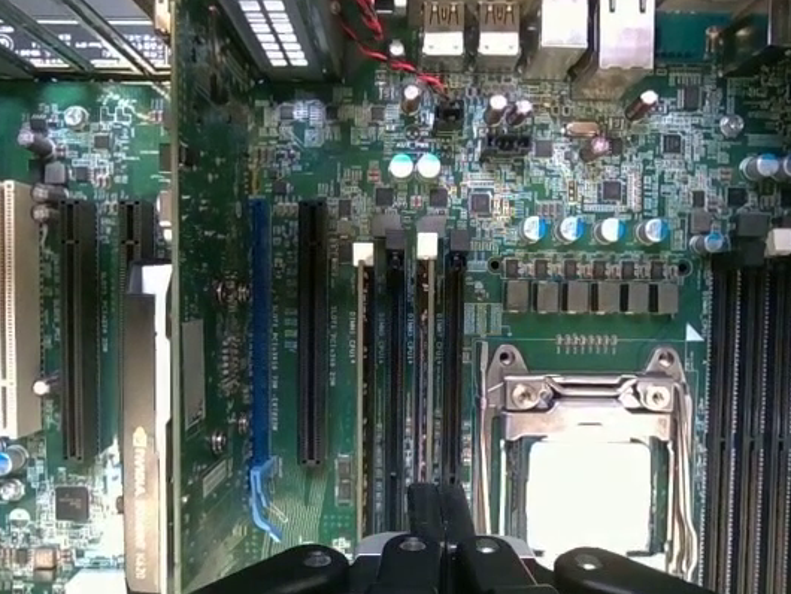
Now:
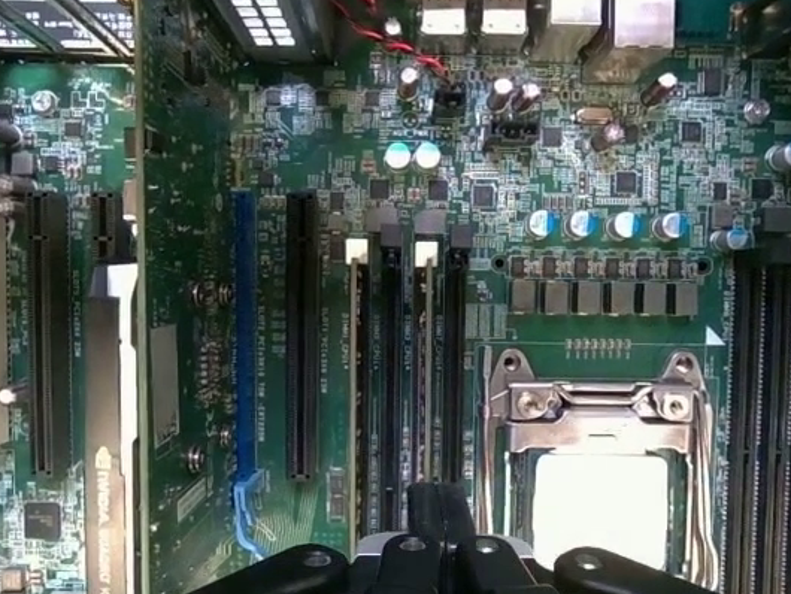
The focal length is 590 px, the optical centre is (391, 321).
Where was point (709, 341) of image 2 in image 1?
[689, 337]
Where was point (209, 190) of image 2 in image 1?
[231, 198]
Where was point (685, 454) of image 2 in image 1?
[667, 441]
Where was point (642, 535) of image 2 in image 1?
[626, 517]
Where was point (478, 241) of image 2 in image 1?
[475, 244]
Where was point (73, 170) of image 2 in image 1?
[102, 180]
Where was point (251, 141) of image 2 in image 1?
[265, 152]
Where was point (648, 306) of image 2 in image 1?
[632, 305]
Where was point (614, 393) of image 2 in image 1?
[601, 385]
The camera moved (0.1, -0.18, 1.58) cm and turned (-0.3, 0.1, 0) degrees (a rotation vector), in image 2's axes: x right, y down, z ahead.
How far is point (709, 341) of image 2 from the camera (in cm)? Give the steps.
Same point in image 1: (689, 337)
Lens distortion: small
With the camera's turn undone = (689, 337) rotated by (0.3, -0.1, 0) degrees = (688, 334)
Parallax in x = 688 - 709 = -21 px
Pixels from centre = 688 - 391 = 297 px
Depth = (focal length * move right - pixels from centre * move ahead) / parallax = (590 * 0.1 - 297 * 1.58) / (-21) = (59 - 469.26) / (-21) = -410.26 / (-21) = 19.5 cm
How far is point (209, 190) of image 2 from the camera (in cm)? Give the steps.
Same point in image 1: (231, 198)
Lens distortion: small
With the camera's turn undone = (231, 198) rotated by (0.3, -0.1, 0) degrees = (230, 195)
Parallax in x = 230 - 209 = 21 px
Pixels from centre = 230 - 391 = -161 px
Depth = (focal length * move right - pixels from centre * move ahead) / parallax = (590 * 0.1 - (-161) * 1.58) / 21 = (59 - (-254.38)) / 21 = 313.38 / 21 = 14.9 cm
